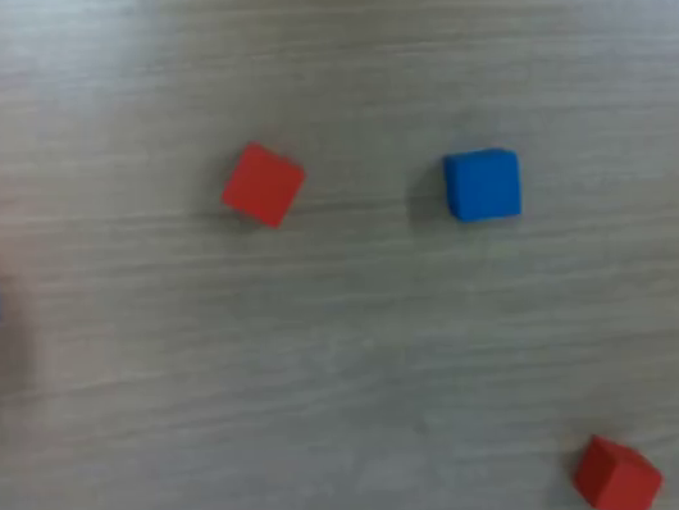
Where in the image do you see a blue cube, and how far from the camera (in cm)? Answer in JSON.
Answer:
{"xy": [484, 185], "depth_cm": 31.6}

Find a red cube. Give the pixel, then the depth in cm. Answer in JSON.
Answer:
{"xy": [264, 185], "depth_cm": 30.9}

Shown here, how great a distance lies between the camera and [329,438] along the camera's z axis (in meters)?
0.362

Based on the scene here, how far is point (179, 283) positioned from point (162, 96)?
0.079m

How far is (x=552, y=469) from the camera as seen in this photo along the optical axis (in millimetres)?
375

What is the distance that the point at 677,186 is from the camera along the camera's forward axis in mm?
351

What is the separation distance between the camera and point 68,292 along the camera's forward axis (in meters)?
0.338

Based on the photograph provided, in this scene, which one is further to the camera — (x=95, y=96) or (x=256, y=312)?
(x=256, y=312)

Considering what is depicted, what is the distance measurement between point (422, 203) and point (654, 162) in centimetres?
10.4

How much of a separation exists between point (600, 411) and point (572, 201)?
10.2 centimetres

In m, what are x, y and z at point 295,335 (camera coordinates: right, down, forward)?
(-0.020, 0.036, 0.350)

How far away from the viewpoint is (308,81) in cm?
32.7

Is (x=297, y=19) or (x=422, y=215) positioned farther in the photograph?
(x=422, y=215)

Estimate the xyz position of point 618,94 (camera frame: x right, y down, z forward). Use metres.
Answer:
(0.120, -0.069, 0.339)

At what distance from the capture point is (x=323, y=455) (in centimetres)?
36.4

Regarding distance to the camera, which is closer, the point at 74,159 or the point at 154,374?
the point at 74,159

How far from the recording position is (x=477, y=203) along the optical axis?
1.043ft

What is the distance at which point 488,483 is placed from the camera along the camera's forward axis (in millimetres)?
374

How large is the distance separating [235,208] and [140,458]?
0.424 feet
